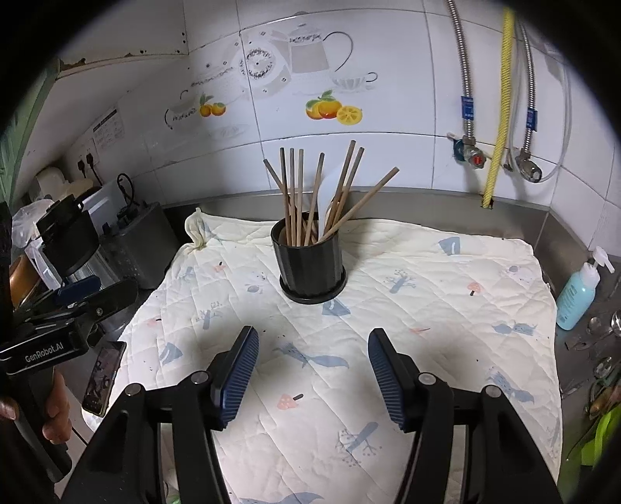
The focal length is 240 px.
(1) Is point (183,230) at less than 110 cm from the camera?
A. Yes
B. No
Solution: A.
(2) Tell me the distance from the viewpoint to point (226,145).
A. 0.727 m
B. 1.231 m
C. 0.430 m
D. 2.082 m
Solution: C.
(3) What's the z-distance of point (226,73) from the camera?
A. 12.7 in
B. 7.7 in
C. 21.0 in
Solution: A.
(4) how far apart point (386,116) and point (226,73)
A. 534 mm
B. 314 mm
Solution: B.
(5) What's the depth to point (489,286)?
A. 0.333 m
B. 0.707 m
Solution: A.
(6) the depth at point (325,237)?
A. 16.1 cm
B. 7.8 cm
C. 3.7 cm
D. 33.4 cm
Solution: D.
